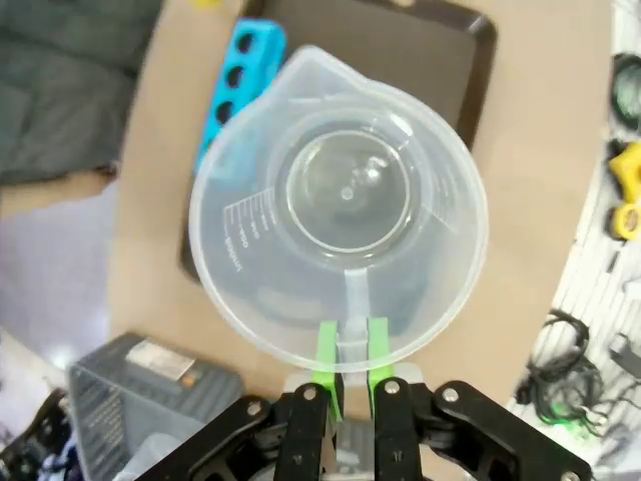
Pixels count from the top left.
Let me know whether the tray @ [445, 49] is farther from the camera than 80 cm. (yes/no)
no
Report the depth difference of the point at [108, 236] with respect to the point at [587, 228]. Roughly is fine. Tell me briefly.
Looks like 96 cm.
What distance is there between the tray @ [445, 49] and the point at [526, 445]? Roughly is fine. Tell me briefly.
It comes to 40 cm.
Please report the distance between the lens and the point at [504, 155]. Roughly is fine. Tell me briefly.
Estimated at 38 cm.
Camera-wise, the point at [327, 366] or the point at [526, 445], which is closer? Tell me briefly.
The point at [526, 445] sits closer.
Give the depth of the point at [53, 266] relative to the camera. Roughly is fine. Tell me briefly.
I'd say 154 cm.
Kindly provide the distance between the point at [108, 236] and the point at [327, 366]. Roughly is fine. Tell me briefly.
Somewhere around 167 cm.
